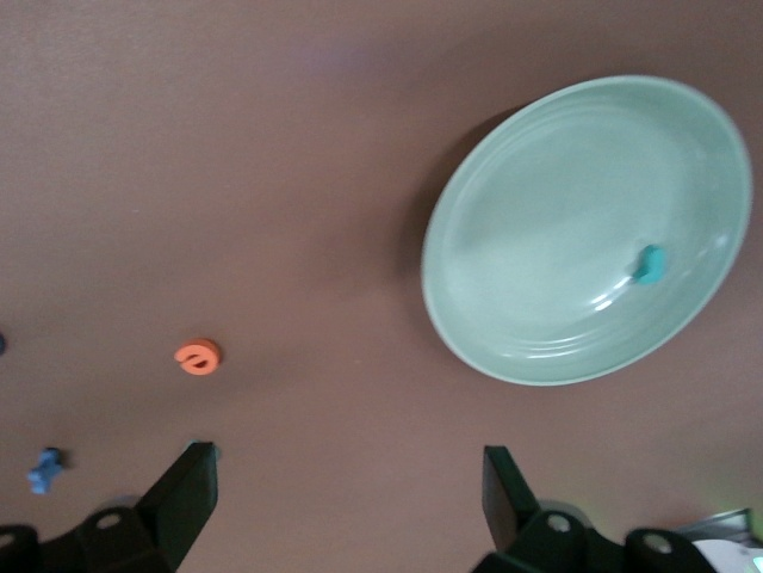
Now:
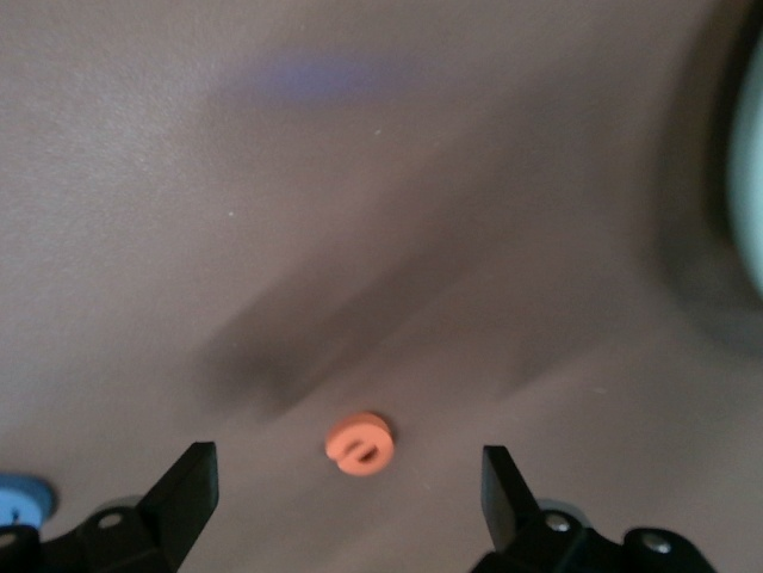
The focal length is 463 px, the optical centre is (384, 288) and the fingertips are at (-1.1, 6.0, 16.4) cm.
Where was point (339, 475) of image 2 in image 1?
[180, 371]
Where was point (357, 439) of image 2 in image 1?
[195, 353]
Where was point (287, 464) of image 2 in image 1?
[149, 358]
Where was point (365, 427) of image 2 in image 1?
[201, 348]
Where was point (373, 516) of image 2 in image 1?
[201, 400]
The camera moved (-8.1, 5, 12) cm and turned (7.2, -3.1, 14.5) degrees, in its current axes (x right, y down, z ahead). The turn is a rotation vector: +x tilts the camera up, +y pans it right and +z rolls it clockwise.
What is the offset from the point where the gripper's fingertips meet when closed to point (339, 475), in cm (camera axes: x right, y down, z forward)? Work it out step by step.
Same point in image 1: (180, 371)
Lens distortion: small
Corrected for the turn = (180, 371) rotated by (-7.2, 3.1, -14.5) degrees = (237, 477)
Shift in x = 237 − 339 = -102 px
Pixels from centre = 237 − 384 = -147 px
Depth = (focal length × move right − pixels from centre × move ahead) ÷ shift = (463 × (-8.1) − (-147) × 12) ÷ (-102) = (-3750.3 − (-1764)) ÷ (-102) = -1986.3 ÷ (-102) = 19.5 cm
Right of the camera = (x − centre x) × depth ÷ focal length = (339 − 384) × 19.5 ÷ 463 = -1.9 cm
Down from the camera = (y − centre y) × depth ÷ focal length = (475 − 288) × 19.5 ÷ 463 = 7.9 cm
From the fingertips = (right, down, depth) − fingertips = (-1.9, 7.9, 19.5) − (-1.1, 6.0, 16.4) = (-0.8, 1.9, 3.1) cm
Between the fingers? no
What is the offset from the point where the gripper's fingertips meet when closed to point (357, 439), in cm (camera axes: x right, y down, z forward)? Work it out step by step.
Same point in image 1: (195, 353)
Lens distortion: small
Corrected for the turn = (195, 353) rotated by (-7.2, 3.1, -14.5) degrees = (248, 455)
Shift in x = 248 − 357 = -109 px
Pixels from centre = 248 − 384 = -136 px
Depth = (focal length × move right − pixels from centre × move ahead) ÷ shift = (463 × (-8.1) − (-136) × 12) ÷ (-109) = (-3750.3 − (-1632)) ÷ (-109) = -2118.3 ÷ (-109) = 19.4 cm
Right of the camera = (x − centre x) × depth ÷ focal length = (357 − 384) × 19.4 ÷ 463 = -1.1 cm
Down from the camera = (y − centre y) × depth ÷ focal length = (439 − 288) × 19.4 ÷ 463 = 6.3 cm
From the fingertips = (right, down, depth) − fingertips = (-1.1, 6.3, 19.4) − (-1.1, 6.0, 16.4) = (0.0, 0.3, 3.0) cm
Between the fingers? no
